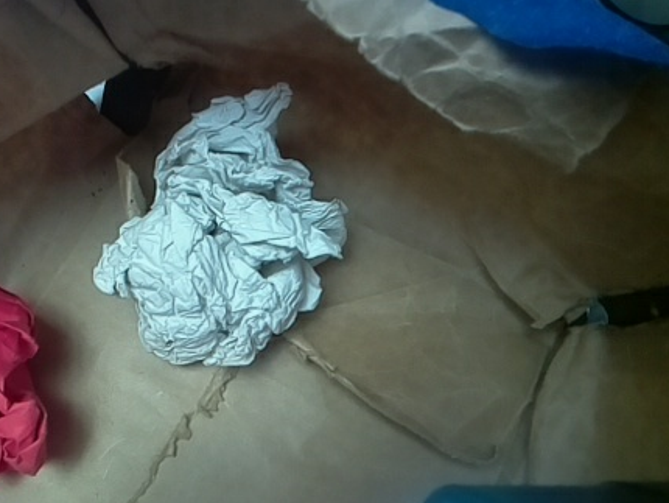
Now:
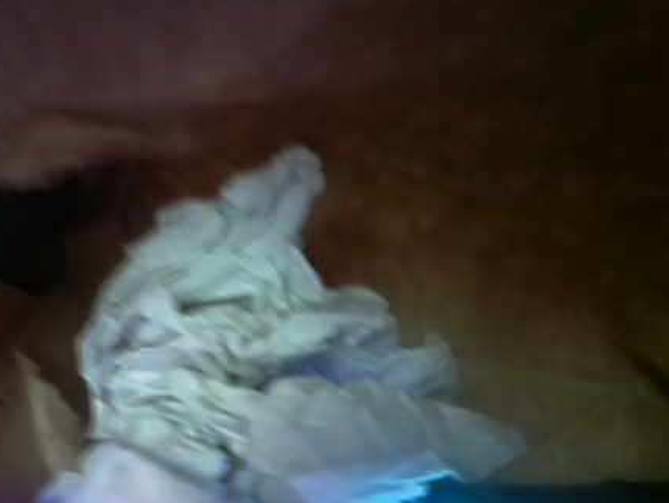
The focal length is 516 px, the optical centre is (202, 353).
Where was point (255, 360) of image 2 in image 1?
[236, 180]
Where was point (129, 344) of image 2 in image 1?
[181, 162]
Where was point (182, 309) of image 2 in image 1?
[211, 150]
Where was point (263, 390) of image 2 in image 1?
[236, 194]
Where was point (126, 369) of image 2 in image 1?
[177, 174]
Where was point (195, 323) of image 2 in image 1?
[214, 156]
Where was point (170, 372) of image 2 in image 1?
[197, 179]
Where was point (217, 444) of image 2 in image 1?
[210, 215]
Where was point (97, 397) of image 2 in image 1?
[158, 187]
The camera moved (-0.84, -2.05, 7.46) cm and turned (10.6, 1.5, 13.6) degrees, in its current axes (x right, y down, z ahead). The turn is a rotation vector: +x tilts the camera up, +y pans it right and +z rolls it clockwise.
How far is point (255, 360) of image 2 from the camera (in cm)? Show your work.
Same point in image 1: (236, 180)
Lens distortion: small
Corrected for the turn = (236, 180) rotated by (-10.6, -1.5, -13.6) degrees = (193, 279)
Shift in y = 279 - 360 = -81 px
Pixels from centre = 279 - 353 = -74 px
Depth = (focal length * move down - pixels from centre * move ahead) / shift = (516 * (-2.05) - (-74) * 7.46) / (-81) = (-1057.8 - (-552.04)) / (-81) = -505.76 / (-81) = 6.2 cm
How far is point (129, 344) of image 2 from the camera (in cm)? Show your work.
Same point in image 1: (181, 162)
Lens distortion: small
Corrected for the turn = (181, 162) rotated by (-10.6, -1.5, -13.6) degrees = (137, 275)
Shift in y = 275 - 344 = -69 px
Pixels from centre = 275 - 353 = -78 px
Depth = (focal length * move down - pixels from centre * move ahead) / shift = (516 * (-2.05) - (-78) * 7.46) / (-69) = (-1057.8 - (-581.88)) / (-69) = -475.92 / (-69) = 6.9 cm
